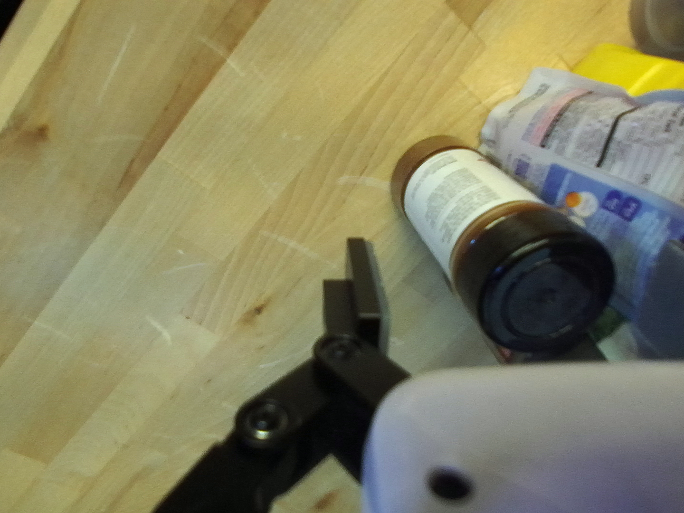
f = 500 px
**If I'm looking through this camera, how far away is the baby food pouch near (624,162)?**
about 16.8 centimetres

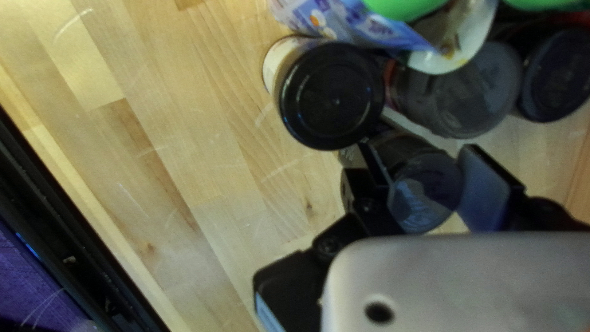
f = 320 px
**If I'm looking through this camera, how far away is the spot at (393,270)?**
about 8.2 centimetres

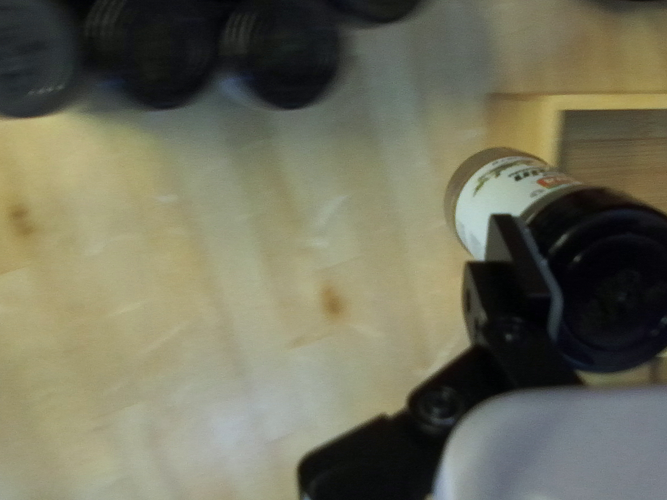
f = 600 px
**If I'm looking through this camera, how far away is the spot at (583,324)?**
about 14.6 centimetres

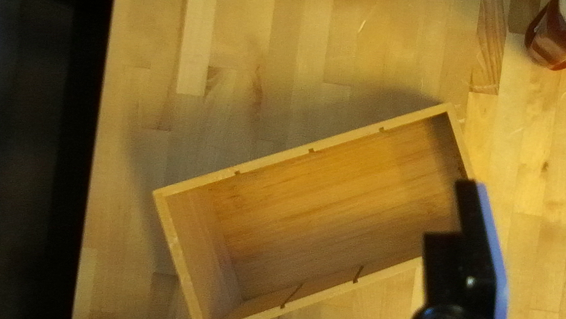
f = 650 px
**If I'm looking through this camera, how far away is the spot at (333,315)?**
about 62.1 centimetres

